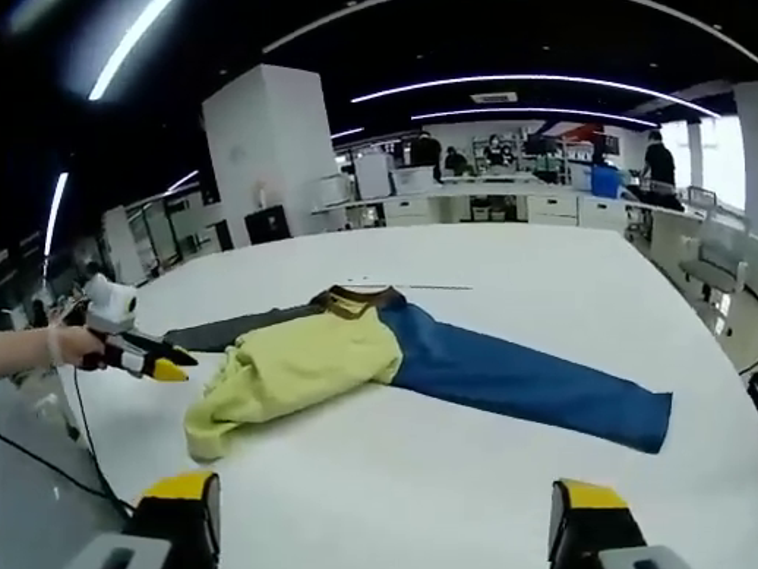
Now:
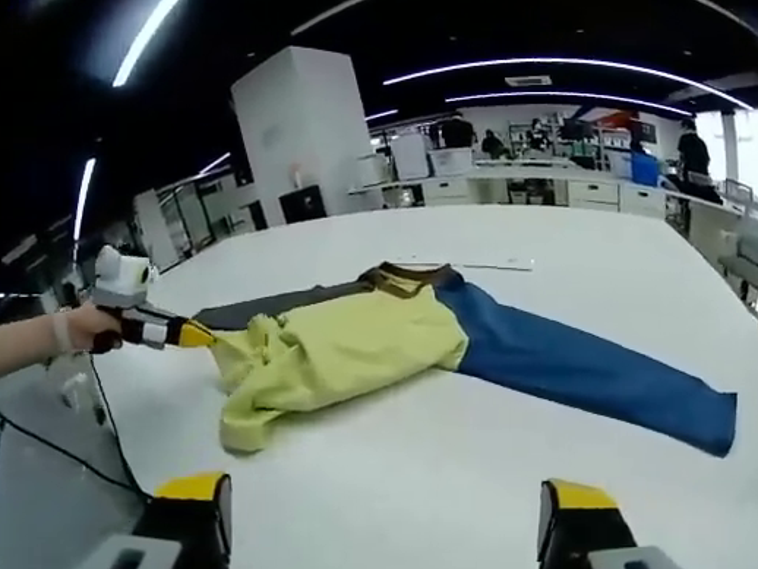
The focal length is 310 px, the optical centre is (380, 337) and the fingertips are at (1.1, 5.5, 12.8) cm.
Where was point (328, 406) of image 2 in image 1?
[277, 418]
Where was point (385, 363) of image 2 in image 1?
[326, 379]
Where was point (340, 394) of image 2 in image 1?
[286, 407]
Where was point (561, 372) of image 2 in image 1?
[491, 382]
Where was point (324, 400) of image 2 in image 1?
[272, 412]
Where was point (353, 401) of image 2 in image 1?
[299, 413]
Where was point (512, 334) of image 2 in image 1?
[445, 350]
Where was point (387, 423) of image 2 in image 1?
[329, 433]
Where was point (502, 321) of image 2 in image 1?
[437, 338]
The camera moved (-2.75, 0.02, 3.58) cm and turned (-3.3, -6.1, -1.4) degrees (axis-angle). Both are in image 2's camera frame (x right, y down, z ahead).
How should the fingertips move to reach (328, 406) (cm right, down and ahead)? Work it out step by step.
Match in image 1: (277, 418)
Lens distortion: too large to triangulate
Estimated depth ≈ 30.0 cm
Right of the camera = (x - centre x) · depth / focal length = (328 - 380) · 30.0 / 310 = -5.0 cm
Down from the camera = (y - centre y) · depth / focal length = (406 - 337) · 30.0 / 310 = 6.7 cm
From the fingertips = (right, down, depth) - fingertips = (-5.0, 6.7, 30.0) - (1.1, 5.5, 12.8) = (-6.1, 1.2, 17.2) cm
If I closed now, would that point be between the fingertips? no
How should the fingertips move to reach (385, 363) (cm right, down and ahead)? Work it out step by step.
Match in image 1: (326, 379)
Lens distortion: small
Without the rotation = (326, 379) rotated by (3.3, 6.1, 1.4) degrees = (359, 360)
Disparity in x = 359 - 385 = -26 px
Pixels from centre = 359 - 380 = -21 px
Depth = (focal length · move right - pixels from centre · move ahead) / disparity = (310 · (-2.75) - (-21) · 3.58) / (-26) = (-852.5 - (-75.18)) / (-26) = -777.32 / (-26) = 29.9 cm
Right of the camera = (x - centre x) · depth / focal length = (385 - 380) · 29.9 / 310 = 0.5 cm
Down from the camera = (y - centre y) · depth / focal length = (363 - 337) · 29.9 / 310 = 2.5 cm
From the fingertips = (right, down, depth) - fingertips = (0.5, 2.5, 29.9) - (1.1, 5.5, 12.8) = (-0.6, -3.0, 17.1) cm
If I closed now, would that point be between the fingertips? no
